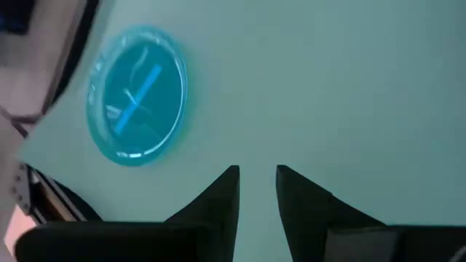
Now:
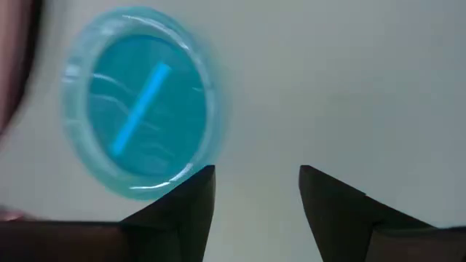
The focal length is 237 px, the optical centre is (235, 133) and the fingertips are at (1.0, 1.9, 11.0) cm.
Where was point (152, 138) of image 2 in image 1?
[143, 119]
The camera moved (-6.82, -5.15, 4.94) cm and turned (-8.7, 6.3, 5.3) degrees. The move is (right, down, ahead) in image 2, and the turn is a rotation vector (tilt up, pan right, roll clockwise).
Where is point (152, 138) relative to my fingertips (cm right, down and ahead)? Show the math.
Same point in image 1: (143, 119)
Lens distortion: small
Without the rotation = (143, 119) rotated by (8.7, -6.3, -5.3) degrees = (107, 91)
Parallax in y = 91 − 138 = -47 px
Pixels from centre = 91 − 133 = -42 px
Depth = (focal length × move down − pixels from centre × move ahead) ÷ parallax = (237 × (-5.15) − (-42) × 4.94) ÷ (-47) = (-1220.55 − (-207.48)) ÷ (-47) = -1013.07 ÷ (-47) = 21.6 cm
Right of the camera = (x − centre x) × depth ÷ focal length = (152 − 235) × 21.6 ÷ 237 = -7.6 cm
Down from the camera = (y − centre y) × depth ÷ focal length = (138 − 133) × 21.6 ÷ 237 = 0.5 cm
From the fingertips = (right, down, depth) − fingertips = (-7.6, 0.5, 21.6) − (1.0, 1.9, 11.0) = (-8.6, -1.4, 10.6) cm
Between the fingers? no
